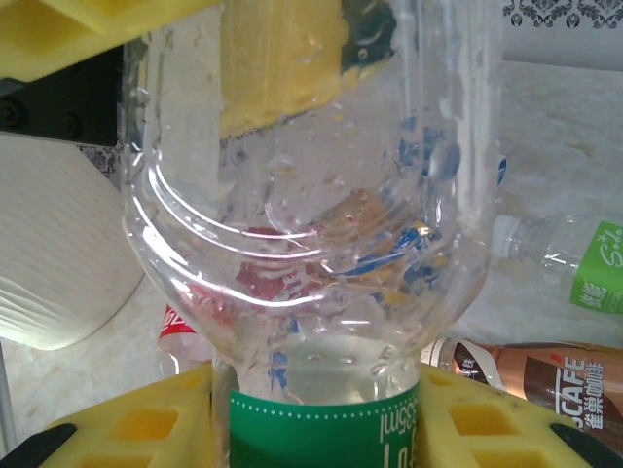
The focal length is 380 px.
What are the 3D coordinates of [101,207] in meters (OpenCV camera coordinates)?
(-0.247, -0.036, 0.447)

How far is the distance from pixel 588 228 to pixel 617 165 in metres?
0.128

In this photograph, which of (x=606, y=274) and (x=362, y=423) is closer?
(x=362, y=423)

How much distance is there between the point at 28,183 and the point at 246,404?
40.8cm

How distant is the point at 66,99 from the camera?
9.4 centimetres

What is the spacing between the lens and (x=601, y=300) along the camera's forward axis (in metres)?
0.244

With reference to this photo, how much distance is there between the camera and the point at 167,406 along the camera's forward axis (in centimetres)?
7.0

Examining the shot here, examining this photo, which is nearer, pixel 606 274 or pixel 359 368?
pixel 359 368

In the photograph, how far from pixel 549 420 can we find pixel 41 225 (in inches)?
17.49

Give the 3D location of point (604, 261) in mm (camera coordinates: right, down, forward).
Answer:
(182, 15, 235)

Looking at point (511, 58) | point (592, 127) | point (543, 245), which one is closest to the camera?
point (543, 245)

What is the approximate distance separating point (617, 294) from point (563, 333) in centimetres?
5.3

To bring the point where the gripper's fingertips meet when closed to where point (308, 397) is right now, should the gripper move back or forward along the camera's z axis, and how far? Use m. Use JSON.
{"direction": "back", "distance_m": 0.031}

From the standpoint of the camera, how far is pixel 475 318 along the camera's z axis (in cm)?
30.2

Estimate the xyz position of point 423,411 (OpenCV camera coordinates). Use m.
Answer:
(0.020, 0.031, 0.068)

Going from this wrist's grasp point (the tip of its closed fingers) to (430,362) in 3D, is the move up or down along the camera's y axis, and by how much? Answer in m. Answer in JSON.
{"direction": "down", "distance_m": 0.051}

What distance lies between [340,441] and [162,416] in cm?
3.4

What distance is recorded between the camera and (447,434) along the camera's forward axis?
2.40 inches

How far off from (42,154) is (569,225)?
47.4 centimetres

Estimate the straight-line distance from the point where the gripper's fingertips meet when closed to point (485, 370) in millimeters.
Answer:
191

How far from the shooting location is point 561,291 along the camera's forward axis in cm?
26.7

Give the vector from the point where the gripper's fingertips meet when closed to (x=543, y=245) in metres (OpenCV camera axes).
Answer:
(0.163, -0.030, 0.174)

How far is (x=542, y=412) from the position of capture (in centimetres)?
6.6

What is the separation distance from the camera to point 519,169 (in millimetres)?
369

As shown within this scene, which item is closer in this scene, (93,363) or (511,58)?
(93,363)

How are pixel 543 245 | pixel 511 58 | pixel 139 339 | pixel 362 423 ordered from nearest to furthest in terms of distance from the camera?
1. pixel 362 423
2. pixel 543 245
3. pixel 139 339
4. pixel 511 58

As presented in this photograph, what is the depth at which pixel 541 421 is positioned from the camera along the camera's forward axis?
6.4 cm
